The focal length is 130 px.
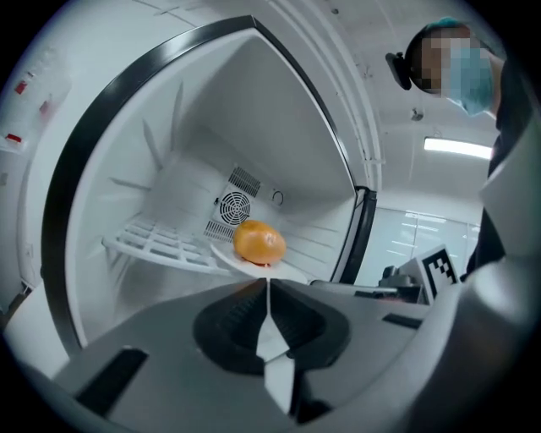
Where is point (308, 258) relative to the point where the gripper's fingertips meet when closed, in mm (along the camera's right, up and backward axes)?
(91, -54, -207)

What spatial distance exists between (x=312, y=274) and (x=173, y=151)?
1.308 ft

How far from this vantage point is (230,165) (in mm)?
281

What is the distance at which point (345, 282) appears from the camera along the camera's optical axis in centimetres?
25.8

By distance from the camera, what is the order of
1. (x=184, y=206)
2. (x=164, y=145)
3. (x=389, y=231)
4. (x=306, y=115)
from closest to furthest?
(x=164, y=145) < (x=306, y=115) < (x=184, y=206) < (x=389, y=231)

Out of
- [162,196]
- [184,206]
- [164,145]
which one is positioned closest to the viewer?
[164,145]

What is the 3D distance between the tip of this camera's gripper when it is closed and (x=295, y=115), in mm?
211

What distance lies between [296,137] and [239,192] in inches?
7.13

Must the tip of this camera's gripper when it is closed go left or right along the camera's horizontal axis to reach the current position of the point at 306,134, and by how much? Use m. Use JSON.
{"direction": "right", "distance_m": 0.050}

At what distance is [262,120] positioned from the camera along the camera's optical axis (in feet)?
0.602

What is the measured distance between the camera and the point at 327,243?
0.986ft

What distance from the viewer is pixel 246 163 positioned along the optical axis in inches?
12.12

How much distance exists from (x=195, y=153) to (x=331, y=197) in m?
0.347

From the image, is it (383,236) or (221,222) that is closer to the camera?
(221,222)

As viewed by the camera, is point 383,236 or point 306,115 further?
point 383,236

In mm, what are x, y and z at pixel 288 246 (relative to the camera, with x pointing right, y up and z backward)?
(52, -86, -369)

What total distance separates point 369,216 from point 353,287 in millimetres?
231

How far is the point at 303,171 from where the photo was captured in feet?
0.933

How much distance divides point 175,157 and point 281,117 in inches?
8.16

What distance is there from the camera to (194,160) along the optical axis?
0.228m

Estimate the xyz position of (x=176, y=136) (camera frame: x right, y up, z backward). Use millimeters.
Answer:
(-138, 118, -142)

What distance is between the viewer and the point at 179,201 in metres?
0.225

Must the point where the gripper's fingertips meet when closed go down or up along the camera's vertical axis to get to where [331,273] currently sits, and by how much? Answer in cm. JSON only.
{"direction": "down", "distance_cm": 7.9}

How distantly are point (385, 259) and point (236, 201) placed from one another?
291.3cm

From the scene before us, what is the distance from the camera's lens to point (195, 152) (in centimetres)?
22.6

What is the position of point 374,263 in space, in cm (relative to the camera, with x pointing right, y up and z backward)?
(203.1, -90.3, -200.6)

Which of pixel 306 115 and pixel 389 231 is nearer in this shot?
pixel 306 115
